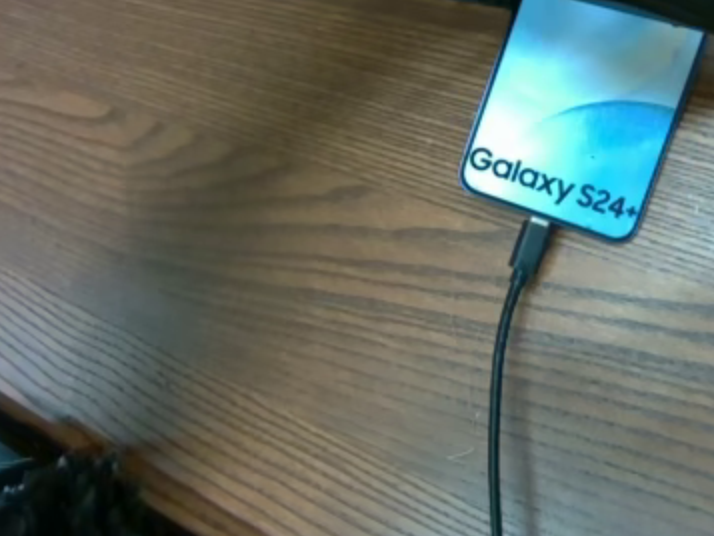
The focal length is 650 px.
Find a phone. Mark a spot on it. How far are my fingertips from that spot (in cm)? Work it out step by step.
Where the fingertips would meet: pixel (438, 493), depth ~ 9.5 cm
Phone: pixel (595, 69), depth ~ 25.7 cm
Ahead = object depth - fingertip depth = 25.7 - 9.5 = 16.2 cm
Right of the fingertips ~ 6.2 cm
Down from the fingertips ~ -10.9 cm
Total distance = sqrt(ahead**2 + right**2 + down**2) = sqrt(16.2**2 + 6.2**2 + (-10.9)**2) = 20.5 cm
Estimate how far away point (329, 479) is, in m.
0.316
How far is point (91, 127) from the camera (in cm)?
39.4
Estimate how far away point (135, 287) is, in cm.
37.2
